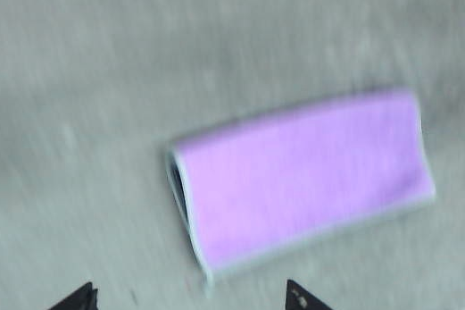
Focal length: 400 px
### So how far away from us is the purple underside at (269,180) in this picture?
That's 35 cm.

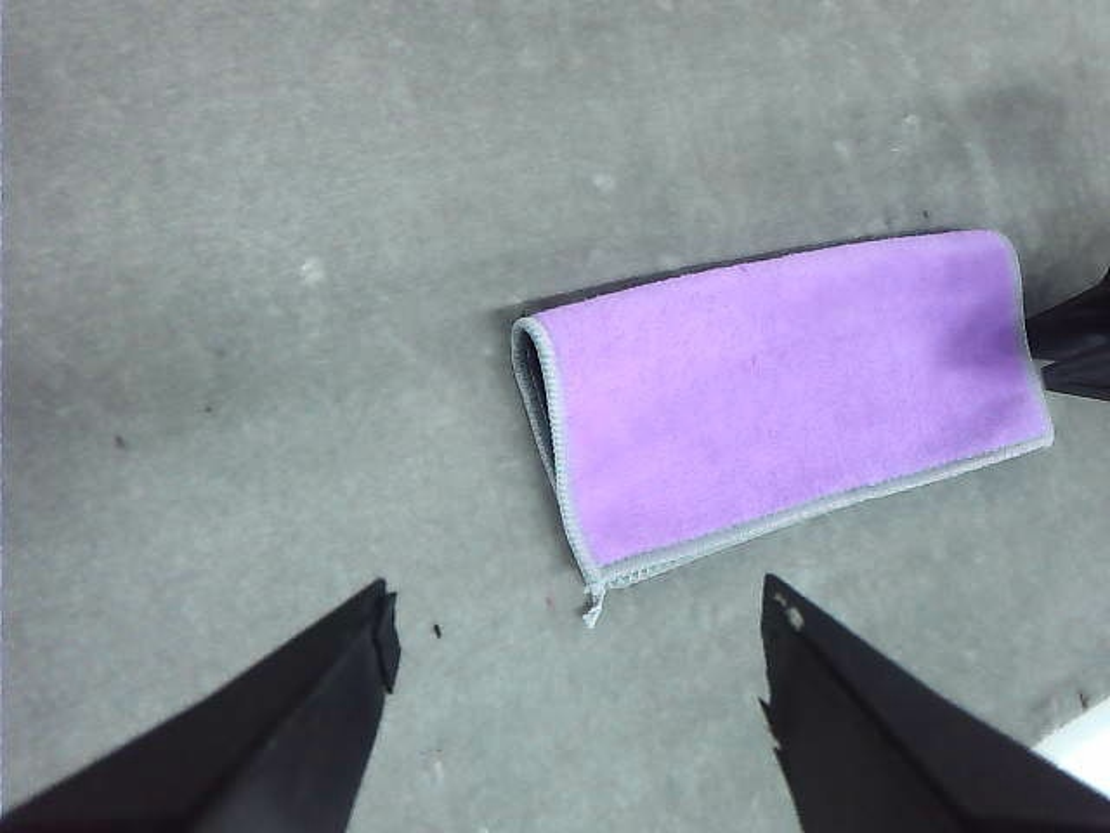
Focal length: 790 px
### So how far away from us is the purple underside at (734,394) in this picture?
That's 33 cm.

